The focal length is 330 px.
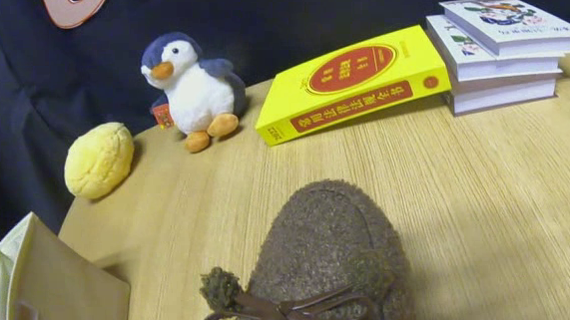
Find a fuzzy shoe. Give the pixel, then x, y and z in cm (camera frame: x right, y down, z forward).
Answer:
(319, 275), at (1.3, 5.6, 13.0)

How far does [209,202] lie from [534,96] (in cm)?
45.5

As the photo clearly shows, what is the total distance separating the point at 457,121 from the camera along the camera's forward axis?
35.0 cm

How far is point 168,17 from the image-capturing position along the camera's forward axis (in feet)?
2.193

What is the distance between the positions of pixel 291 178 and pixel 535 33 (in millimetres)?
377

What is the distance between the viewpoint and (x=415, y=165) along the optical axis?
32.4 cm

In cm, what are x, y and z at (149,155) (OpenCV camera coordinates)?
(-28.7, -2.0, 64.5)

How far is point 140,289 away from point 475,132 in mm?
473

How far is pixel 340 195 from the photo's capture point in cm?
17.0

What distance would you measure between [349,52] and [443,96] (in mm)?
182

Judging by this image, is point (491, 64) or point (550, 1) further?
point (550, 1)

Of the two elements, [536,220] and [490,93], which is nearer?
[536,220]

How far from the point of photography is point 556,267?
0.175 m

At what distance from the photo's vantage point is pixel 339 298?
118mm

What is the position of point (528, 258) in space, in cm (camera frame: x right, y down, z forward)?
(18.8, 8.8, 19.4)

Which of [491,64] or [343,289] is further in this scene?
[491,64]

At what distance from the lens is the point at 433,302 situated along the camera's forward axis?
20.8 centimetres

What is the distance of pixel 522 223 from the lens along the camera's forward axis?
219 mm
